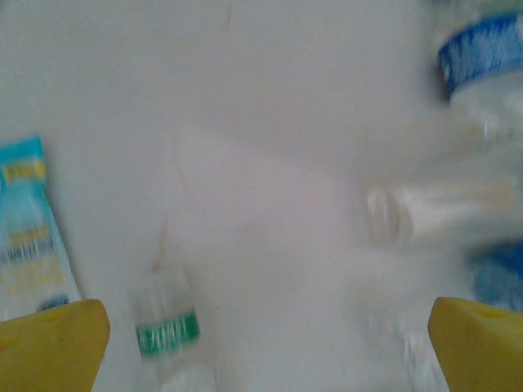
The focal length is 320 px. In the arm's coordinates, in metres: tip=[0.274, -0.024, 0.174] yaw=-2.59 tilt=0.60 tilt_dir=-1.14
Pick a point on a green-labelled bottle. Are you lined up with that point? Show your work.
Green-labelled bottle: at (167, 331)
Where the gripper would land, going straight down: (251, 270)
Error right in the picture ≈ -0.053 m
Error up in the picture ≈ -0.033 m
Picture right, in the arm's axes = (cos(yaw), sin(yaw)) = (cos(-2.59), sin(-2.59)) = (-0.852, -0.524)
Picture up, in the arm's axes = (-sin(yaw), cos(yaw)) = (0.524, -0.852)
Move = error right × picture right + error up × picture up = -0.053 × (-0.852, -0.524) + (-0.033) × (0.524, -0.852) = (0.028, 0.056) m
Target = tip + move = (0.274, -0.024) + (0.028, 0.056) = (0.302, 0.032) m
Length of the move = √(0.028² + 0.056²) = 0.063 m
Lined up (within 0.02 m)? 0.063 ≥ 0.02, so no
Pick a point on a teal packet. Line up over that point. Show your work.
Teal packet: at (29, 237)
Where the gripper would land, going straight down: (251, 270)
Error right in the picture ≈ -0.164 m
Error up in the picture ≈ 0.027 m
Picture right, in the arm's axes = (cos(yaw), sin(yaw)) = (cos(-2.59), sin(-2.59)) = (-0.852, -0.524)
Picture up, in the arm's axes = (-sin(yaw), cos(yaw)) = (0.524, -0.852)
Move = error right × picture right + error up × picture up = -0.164 × (-0.852, -0.524) + 0.027 × (0.524, -0.852) = (0.154, 0.063) m
Target = tip + move = (0.274, -0.024) + (0.154, 0.063) = (0.428, 0.039) m
Length of the move = √(0.154² + 0.063²) = 0.166 m
Lined up to begin with (within 0.02 m)? 0.166 ≥ 0.02, so no
